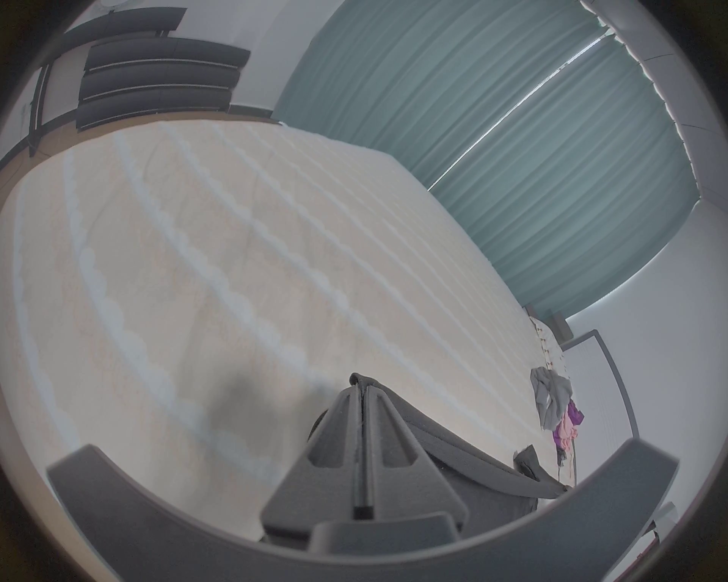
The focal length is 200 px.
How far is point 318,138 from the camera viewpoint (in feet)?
1.54

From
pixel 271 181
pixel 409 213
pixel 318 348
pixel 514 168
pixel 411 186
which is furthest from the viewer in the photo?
pixel 514 168

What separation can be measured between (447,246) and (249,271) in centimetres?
57.6

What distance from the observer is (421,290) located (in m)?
0.32

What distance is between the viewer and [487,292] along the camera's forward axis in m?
0.64

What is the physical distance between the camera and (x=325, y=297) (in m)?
0.19

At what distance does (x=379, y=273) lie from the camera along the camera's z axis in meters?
0.27

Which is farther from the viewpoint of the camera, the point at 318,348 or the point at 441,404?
the point at 441,404

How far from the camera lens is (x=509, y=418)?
0.30 metres

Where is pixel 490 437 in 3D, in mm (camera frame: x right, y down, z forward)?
(204, 237, 235)

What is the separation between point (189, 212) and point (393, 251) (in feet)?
0.96

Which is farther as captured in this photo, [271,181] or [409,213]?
[409,213]

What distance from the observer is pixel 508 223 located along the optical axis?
48.96 inches

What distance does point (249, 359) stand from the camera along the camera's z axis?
0.12 m

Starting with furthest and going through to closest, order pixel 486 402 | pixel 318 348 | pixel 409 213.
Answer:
pixel 409 213 > pixel 486 402 > pixel 318 348

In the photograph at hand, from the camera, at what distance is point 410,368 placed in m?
0.21

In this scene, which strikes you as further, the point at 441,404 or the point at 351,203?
the point at 351,203

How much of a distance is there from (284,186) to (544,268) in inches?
75.56

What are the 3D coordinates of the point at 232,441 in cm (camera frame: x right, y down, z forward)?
(-8.1, 9.3, 8.8)

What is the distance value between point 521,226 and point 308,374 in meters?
1.73

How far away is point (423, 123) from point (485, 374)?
1622 millimetres

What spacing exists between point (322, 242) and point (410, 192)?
619mm

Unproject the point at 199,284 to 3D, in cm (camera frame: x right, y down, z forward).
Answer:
(-12.5, -0.5, 12.2)
